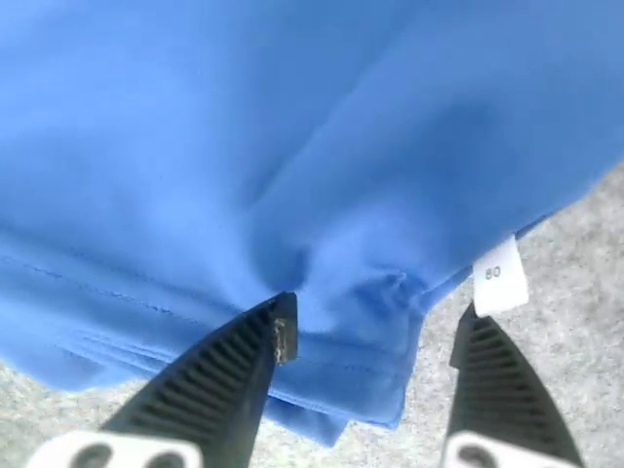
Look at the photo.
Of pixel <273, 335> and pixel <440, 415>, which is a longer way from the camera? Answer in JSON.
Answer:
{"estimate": "pixel <440, 415>"}
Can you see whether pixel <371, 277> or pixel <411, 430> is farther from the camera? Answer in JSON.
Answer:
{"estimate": "pixel <411, 430>"}
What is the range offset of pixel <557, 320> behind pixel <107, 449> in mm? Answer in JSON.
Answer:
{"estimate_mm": 84}
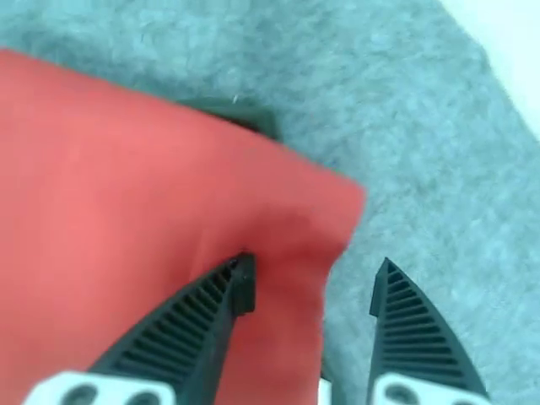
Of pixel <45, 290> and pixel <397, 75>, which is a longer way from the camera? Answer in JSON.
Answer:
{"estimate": "pixel <397, 75>"}
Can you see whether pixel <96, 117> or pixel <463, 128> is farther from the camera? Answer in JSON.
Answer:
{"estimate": "pixel <463, 128>"}
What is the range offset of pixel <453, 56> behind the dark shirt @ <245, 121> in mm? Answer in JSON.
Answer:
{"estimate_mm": 33}
